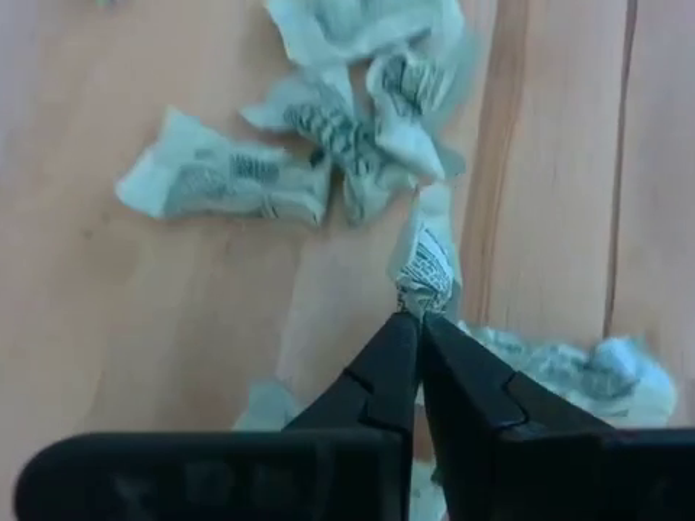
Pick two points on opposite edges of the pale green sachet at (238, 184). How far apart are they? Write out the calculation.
Real size ~ 5.4 cm
Edges: (141, 156), (325, 210)
Apparent size = sqrt((325 - 141)**2 + (210 - 156)**2) = 192 px
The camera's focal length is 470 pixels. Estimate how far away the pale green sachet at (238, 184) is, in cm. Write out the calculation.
Depth = focal length * real size / apparent size = 470 * 5.4 / 192 = 13.2 cm
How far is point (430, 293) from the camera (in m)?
0.113
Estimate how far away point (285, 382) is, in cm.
12.3
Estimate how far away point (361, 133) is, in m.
0.129
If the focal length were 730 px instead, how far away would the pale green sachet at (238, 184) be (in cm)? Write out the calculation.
Depth = focal length * real size / apparent size = 730 * 5.4 / 192 = 20.5 cm
